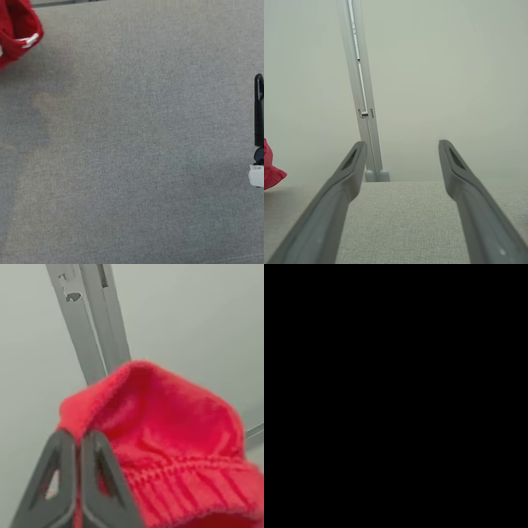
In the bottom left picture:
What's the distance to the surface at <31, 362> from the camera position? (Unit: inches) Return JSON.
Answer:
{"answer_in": 21.1}
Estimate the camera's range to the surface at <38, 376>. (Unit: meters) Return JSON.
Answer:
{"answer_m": 0.552}
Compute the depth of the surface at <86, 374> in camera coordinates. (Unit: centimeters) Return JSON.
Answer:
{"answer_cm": 58.6}
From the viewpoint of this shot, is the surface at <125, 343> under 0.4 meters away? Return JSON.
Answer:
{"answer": false}
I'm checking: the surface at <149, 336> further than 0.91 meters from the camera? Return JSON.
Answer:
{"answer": false}
